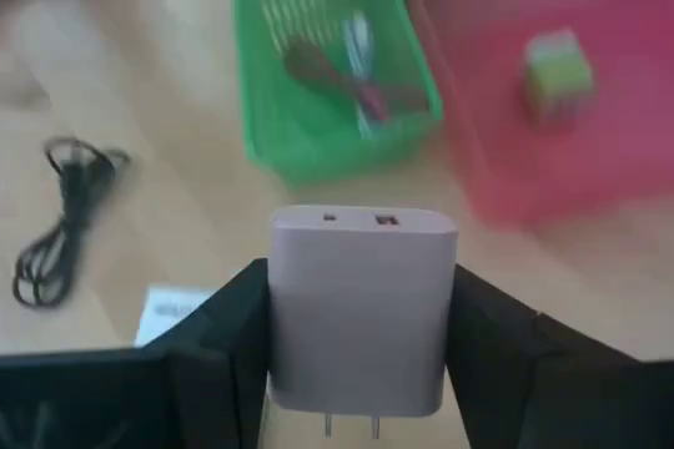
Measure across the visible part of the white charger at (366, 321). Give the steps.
True size: about 3.7 cm
Edge pixels: (270, 316), (446, 326)
Size in pixels = sqrt((446 - 270)^2 + (326 - 316)^2) = 176 px
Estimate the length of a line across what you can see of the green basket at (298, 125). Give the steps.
True size: about 11.4 cm
Edge pixels: (241, 93), (432, 78)
Size in pixels = sqrt((432 - 241)^2 + (93 - 78)^2) = 192 px
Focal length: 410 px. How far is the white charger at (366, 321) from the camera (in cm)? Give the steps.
Depth = focal length * true size / size in pixels = 410 * 3.7 / 176 = 8.6 cm
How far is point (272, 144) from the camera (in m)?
0.28
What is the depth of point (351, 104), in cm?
30.1
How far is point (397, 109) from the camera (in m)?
0.26
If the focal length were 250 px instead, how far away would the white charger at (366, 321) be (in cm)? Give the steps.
Depth = focal length * true size / size in pixels = 250 * 3.7 / 176 = 5.3 cm
